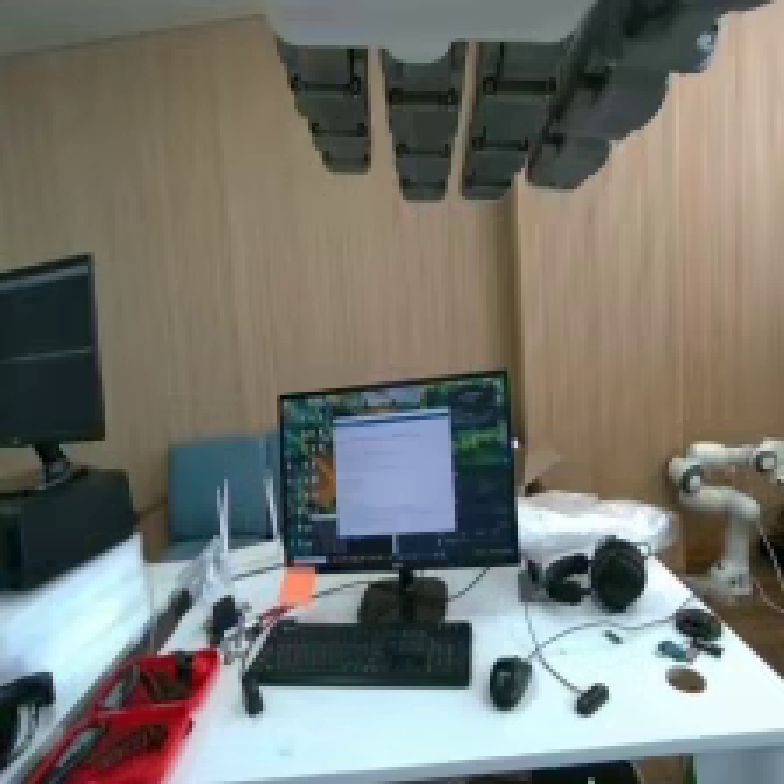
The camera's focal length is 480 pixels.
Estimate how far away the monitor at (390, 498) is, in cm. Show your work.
Real span ≈ 52.5 cm
Edge pixels: (286, 504), (513, 491)
Span in pixels = sqrt((513 - 286)^2 + (504 - 491)^2) = 227 px
Depth = focal length * real span / span in pixels = 480 * 52.5 / 227 = 111.0 cm
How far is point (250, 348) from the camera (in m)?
2.895
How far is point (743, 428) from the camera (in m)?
2.630
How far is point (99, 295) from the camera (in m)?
2.897
